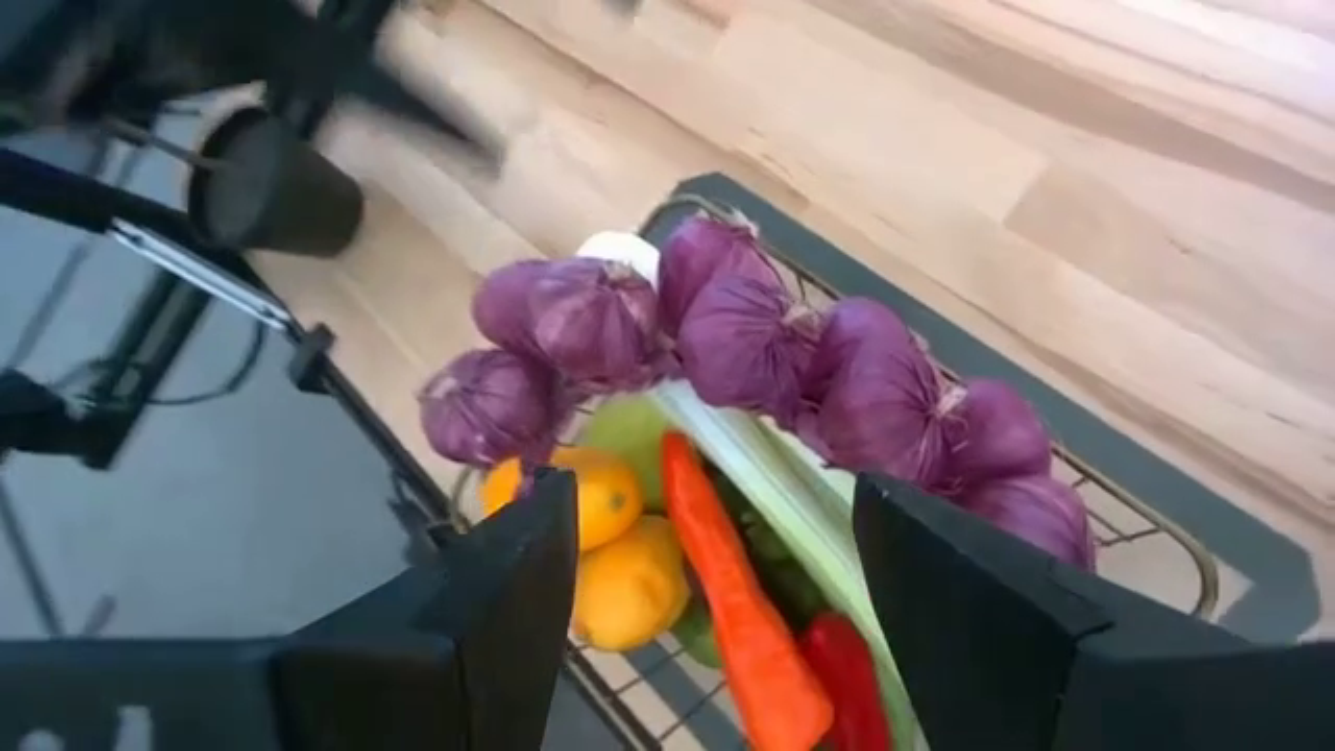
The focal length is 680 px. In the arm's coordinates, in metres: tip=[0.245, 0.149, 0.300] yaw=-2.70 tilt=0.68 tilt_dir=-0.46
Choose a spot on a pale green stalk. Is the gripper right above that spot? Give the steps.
Pale green stalk: pixel (783, 491)
Spot straight below the gripper: (923, 491)
Gap right in the picture: about -0.042 m
Gap up in the picture: about 0.001 m
Picture right, in the arm's axes = (cos(yaw), sin(yaw)) = (cos(-2.70), sin(-2.70)) = (-0.904, -0.427)
Picture up, in the arm's axes = (-sin(yaw), cos(yaw)) = (0.427, -0.904)
Move = gap right * picture right + gap up * picture up = -0.042 * (-0.904, -0.427) + 0.001 * (0.427, -0.904) = (0.038, 0.017) m
Goal = tip + move = (0.245, 0.149) + (0.038, 0.017) = (0.283, 0.166) m
Distance to move = sqrt(0.038^2 + 0.017^2) = 0.042 m
Lined up (within 0.02 m)? 0.042 >= 0.02, so no
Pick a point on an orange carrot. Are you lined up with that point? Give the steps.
Orange carrot: pixel (729, 574)
Spot straight below the gripper: (923, 491)
Gap right in the picture: about -0.066 m
Gap up in the picture: about -0.035 m
Picture right, in the arm's axes = (cos(yaw), sin(yaw)) = (cos(-2.70), sin(-2.70)) = (-0.904, -0.427)
Picture up, in the arm's axes = (-sin(yaw), cos(yaw)) = (0.427, -0.904)
Move = gap right * picture right + gap up * picture up = -0.066 * (-0.904, -0.427) + (-0.035) * (0.427, -0.904) = (0.045, 0.060) m
Goal = tip + move = (0.245, 0.149) + (0.045, 0.060) = (0.290, 0.209) m
Distance to move = sqrt(0.045^2 + 0.060^2) = 0.075 m
Lined up (within 0.02 m)? 0.075 >= 0.02, so no
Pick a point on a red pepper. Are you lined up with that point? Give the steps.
Red pepper: pixel (847, 668)
Spot straight below the gripper: (923, 491)
Gap right in the picture: about -0.024 m
Gap up in the picture: about -0.075 m
Picture right, in the arm's axes = (cos(yaw), sin(yaw)) = (cos(-2.70), sin(-2.70)) = (-0.904, -0.427)
Picture up, in the arm's axes = (-sin(yaw), cos(yaw)) = (0.427, -0.904)
Move = gap right * picture right + gap up * picture up = -0.024 * (-0.904, -0.427) + (-0.075) * (0.427, -0.904) = (-0.010, 0.078) m
Goal = tip + move = (0.245, 0.149) + (-0.010, 0.078) = (0.235, 0.227) m
Distance to move = sqrt((-0.010)^2 + 0.078^2) = 0.079 m
Lined up (within 0.02 m)? 0.079 >= 0.02, so no
